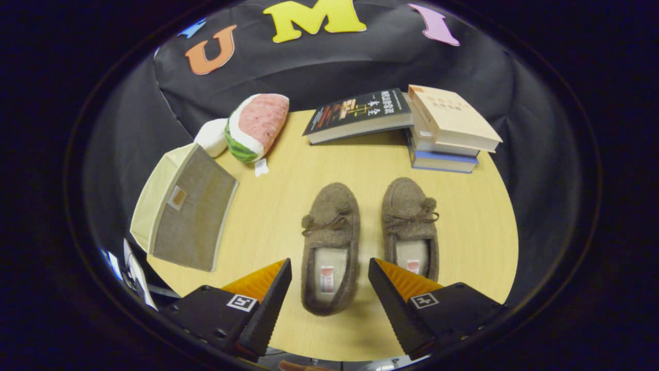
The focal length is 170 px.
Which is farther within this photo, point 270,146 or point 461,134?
point 270,146

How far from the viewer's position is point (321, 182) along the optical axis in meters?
0.353

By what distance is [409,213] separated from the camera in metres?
0.225

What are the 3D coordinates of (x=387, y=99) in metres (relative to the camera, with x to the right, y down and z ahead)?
(0.132, -0.254, 0.340)

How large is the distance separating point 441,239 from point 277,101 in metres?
0.603

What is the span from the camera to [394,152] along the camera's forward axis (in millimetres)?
371

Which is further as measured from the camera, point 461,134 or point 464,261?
point 461,134

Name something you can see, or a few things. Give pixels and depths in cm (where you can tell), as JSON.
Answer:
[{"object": "watermelon-slice plush", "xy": [257, 126], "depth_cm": 36.0}, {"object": "dark book", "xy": [360, 114], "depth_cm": 34.3}, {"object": "beige fabric storage box", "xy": [185, 211]}]

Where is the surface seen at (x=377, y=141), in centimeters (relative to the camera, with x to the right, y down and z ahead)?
(10.9, -13.8, 40.1)

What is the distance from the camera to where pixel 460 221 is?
249mm

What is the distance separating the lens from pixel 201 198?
0.261 m

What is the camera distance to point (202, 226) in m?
0.258

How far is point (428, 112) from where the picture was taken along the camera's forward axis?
0.268 meters

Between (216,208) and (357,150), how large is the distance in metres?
0.374

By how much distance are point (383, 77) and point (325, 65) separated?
22.9 cm

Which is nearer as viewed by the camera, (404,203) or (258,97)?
(404,203)

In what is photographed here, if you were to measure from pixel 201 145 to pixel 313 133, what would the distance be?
1.262ft

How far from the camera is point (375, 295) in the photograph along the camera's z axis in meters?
0.195
